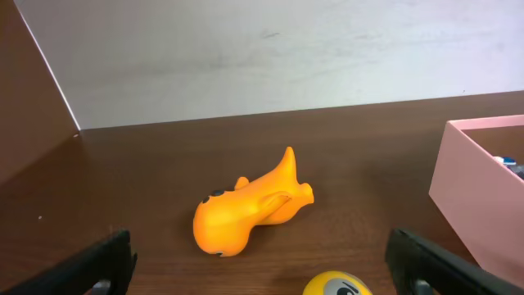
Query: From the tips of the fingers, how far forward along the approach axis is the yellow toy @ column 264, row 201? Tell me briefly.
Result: The yellow toy @ column 264, row 201: 0.158 m.
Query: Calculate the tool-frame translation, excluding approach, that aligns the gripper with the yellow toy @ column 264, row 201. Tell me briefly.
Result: Shift 0.002 m to the right and 0.103 m down.
